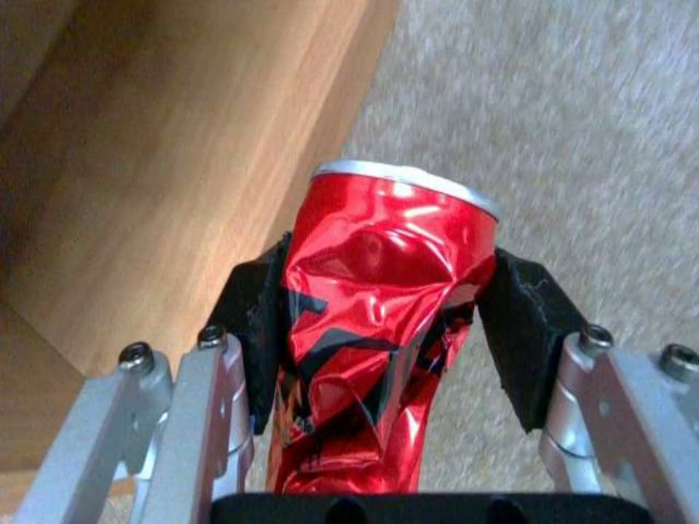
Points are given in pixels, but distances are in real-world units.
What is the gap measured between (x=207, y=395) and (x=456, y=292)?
65 millimetres

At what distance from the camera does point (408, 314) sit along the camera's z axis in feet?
0.306

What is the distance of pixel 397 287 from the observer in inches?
3.73

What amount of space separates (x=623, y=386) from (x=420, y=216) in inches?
2.01

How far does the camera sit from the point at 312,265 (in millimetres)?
99

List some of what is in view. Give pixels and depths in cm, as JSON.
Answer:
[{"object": "crushed red can", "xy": [372, 319], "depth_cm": 9.3}]

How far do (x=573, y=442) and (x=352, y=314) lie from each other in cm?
5.9

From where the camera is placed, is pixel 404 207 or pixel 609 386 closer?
pixel 609 386

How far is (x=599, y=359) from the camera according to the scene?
7.7 cm

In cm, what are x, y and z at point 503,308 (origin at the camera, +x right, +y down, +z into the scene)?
(4.7, 1.0, 10.9)

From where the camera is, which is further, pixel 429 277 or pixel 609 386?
pixel 429 277

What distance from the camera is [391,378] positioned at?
0.303ft

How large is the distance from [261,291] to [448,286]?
5.1cm

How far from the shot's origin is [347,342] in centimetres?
9.3

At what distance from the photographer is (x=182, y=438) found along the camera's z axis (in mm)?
61

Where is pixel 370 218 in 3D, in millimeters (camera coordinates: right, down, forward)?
(5, -9, 95)

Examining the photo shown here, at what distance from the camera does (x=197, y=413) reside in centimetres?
6.5
